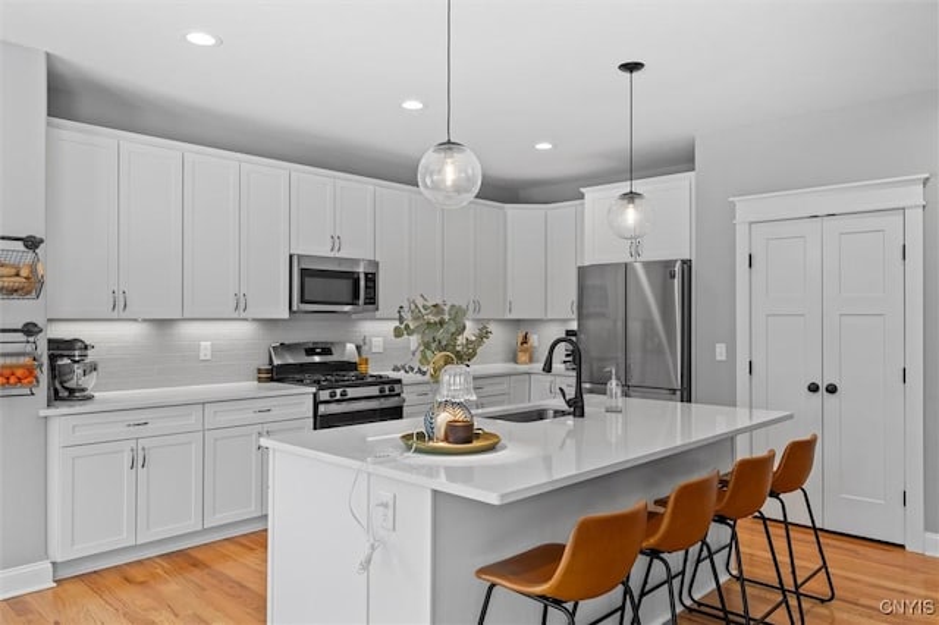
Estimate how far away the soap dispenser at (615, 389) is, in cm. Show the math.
Endpoints: (614, 367), (612, 412)
Physical span ≈ 23.5 cm
Span in pixels = √((614 − 612)² + (412 − 367)²) = 45 px
Focal length ≈ 710 px
Distance = focal length × physical span / span in pixels = 710 × 23.5 / 45 = 370.8 cm
